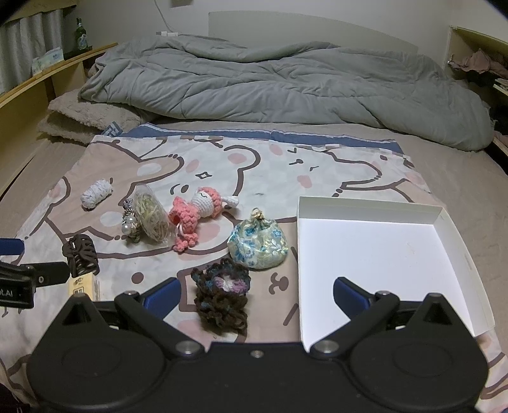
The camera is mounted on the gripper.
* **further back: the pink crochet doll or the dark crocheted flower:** the pink crochet doll
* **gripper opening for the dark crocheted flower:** 6.4 centimeters
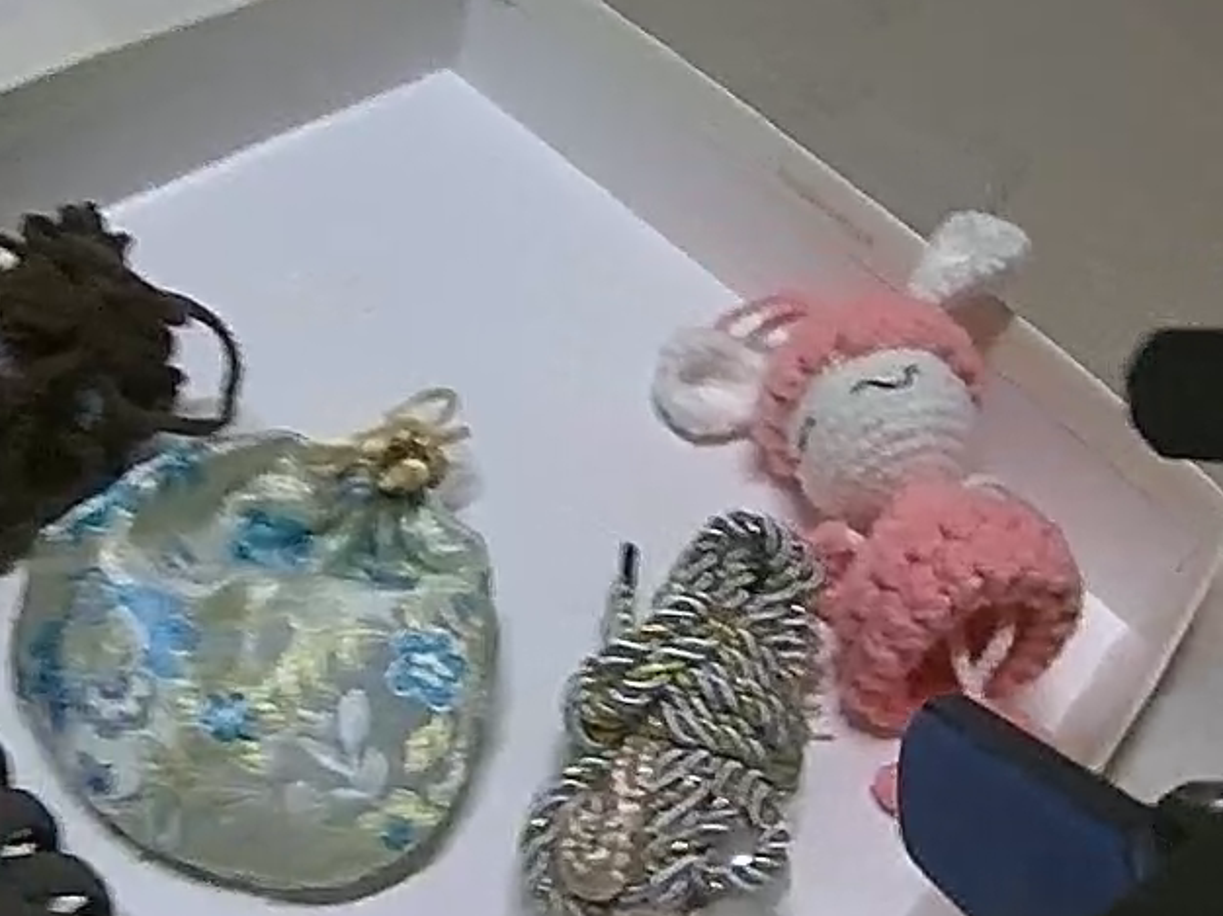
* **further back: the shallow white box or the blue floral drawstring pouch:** the shallow white box
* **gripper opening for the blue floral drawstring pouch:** 9.1 centimeters
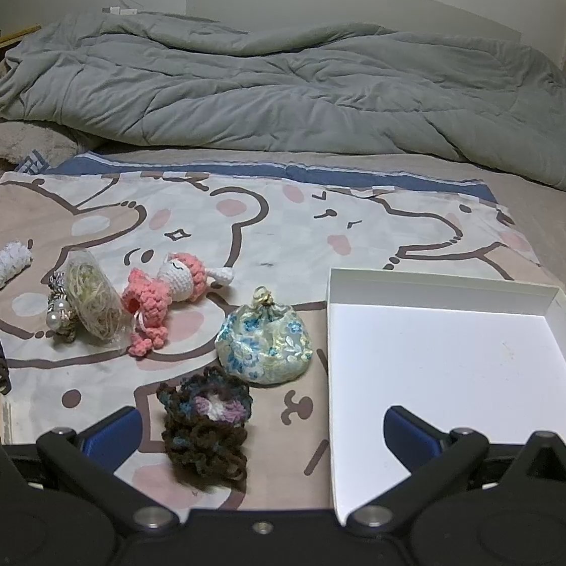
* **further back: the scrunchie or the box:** the box
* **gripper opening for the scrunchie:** 6.2 centimeters
